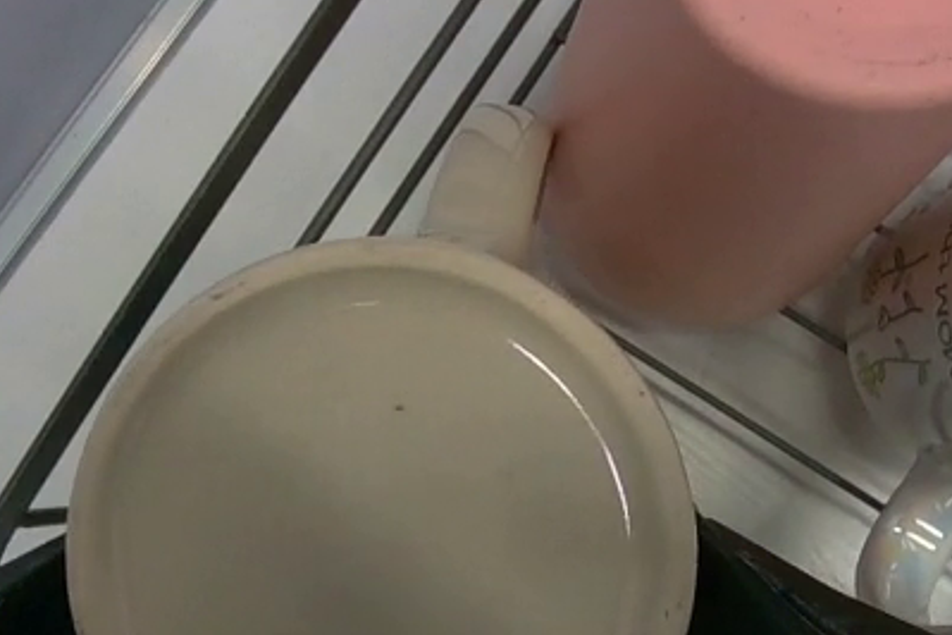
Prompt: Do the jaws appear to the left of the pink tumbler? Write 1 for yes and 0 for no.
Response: 1

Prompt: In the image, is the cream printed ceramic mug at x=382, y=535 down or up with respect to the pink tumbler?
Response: Down

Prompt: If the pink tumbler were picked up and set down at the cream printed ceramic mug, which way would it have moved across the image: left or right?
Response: Left

